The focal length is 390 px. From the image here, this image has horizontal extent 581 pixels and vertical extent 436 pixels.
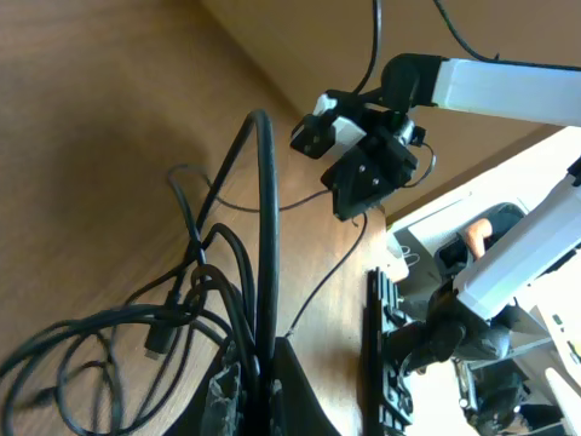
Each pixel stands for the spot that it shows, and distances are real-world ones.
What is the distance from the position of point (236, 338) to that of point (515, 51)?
3.155ft

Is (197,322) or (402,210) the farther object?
(402,210)

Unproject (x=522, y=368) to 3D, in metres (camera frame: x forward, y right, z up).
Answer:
(2.910, 1.662, -1.085)

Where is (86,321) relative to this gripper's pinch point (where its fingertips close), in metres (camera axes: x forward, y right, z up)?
(0.194, -0.148, -0.045)

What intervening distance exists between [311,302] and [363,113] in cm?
26.7

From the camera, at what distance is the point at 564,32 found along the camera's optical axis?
804 millimetres

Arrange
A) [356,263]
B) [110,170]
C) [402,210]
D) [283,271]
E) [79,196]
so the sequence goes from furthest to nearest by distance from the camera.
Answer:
1. [402,210]
2. [356,263]
3. [283,271]
4. [110,170]
5. [79,196]

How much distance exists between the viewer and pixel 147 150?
1.545 feet

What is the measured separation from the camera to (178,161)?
505 mm

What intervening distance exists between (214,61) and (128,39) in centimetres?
22.2

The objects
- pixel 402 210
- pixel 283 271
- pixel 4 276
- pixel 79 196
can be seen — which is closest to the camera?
pixel 4 276

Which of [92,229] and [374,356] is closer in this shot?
[92,229]

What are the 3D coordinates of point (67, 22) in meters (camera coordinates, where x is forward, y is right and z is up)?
(0.487, -0.289, 0.253)

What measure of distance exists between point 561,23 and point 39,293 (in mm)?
989

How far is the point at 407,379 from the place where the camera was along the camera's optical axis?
0.582 metres

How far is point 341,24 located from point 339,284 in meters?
0.585

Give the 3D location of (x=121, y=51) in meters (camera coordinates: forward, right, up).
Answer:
(0.547, -0.243, 0.239)

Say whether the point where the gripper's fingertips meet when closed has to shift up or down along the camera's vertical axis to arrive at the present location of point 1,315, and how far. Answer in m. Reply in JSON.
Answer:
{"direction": "down", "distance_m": 0.034}

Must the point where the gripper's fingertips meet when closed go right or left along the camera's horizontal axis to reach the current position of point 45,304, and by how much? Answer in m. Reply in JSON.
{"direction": "left", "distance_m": 0.179}

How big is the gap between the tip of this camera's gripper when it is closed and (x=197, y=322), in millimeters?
313

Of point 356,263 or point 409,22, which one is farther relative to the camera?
point 409,22

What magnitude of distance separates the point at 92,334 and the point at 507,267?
18.29 inches

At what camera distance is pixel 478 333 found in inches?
20.53

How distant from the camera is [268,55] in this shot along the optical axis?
94.5cm

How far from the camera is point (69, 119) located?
403mm

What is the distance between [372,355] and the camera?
0.593 metres

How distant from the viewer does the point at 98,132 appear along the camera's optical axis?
425 mm
